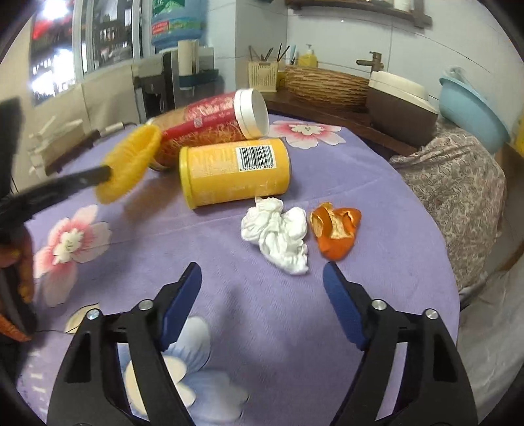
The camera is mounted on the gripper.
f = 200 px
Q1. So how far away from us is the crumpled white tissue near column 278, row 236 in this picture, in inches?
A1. 6.4 in.

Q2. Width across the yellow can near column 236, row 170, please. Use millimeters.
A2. 61 mm.

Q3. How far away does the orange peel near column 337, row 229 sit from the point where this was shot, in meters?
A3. 0.183 m.

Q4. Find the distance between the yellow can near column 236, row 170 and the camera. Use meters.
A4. 0.191 m.

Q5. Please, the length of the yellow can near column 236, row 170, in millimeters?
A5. 111 mm.

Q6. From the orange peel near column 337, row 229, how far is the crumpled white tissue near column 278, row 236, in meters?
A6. 0.062 m.

